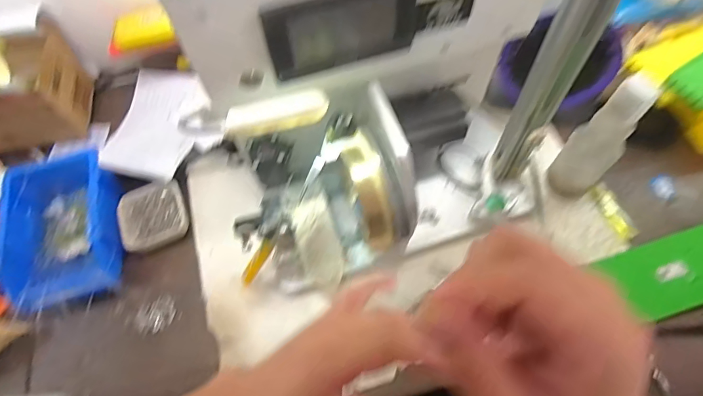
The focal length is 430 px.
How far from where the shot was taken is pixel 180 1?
0.302 m

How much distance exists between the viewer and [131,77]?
70.1 cm

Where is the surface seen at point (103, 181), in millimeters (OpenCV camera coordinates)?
(-322, -22, 549)

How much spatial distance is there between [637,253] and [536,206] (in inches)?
5.13

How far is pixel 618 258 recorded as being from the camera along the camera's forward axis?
0.538 metres

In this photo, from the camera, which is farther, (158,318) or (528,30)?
(158,318)

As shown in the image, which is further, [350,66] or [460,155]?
[460,155]

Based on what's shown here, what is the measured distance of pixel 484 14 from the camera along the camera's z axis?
0.414 m

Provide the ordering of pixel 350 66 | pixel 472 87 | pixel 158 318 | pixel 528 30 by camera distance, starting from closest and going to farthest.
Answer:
pixel 350 66 < pixel 528 30 < pixel 158 318 < pixel 472 87

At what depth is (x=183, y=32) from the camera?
32.9 centimetres

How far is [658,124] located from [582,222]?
185mm

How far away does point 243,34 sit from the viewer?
34.8 centimetres

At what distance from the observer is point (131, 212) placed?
0.579 m

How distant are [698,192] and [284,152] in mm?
545

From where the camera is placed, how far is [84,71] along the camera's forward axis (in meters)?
0.654

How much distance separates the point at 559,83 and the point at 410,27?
154 millimetres

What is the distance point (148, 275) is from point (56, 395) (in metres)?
0.158

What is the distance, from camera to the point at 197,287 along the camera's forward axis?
54.7 centimetres

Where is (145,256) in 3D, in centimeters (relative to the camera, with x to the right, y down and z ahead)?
(-27.0, 7.5, 56.1)

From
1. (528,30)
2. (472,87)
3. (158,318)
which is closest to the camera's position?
(528,30)

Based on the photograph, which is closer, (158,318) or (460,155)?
(158,318)

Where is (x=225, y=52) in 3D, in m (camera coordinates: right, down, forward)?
(-0.109, -0.125, 0.358)

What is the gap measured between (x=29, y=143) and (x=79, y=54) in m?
0.155
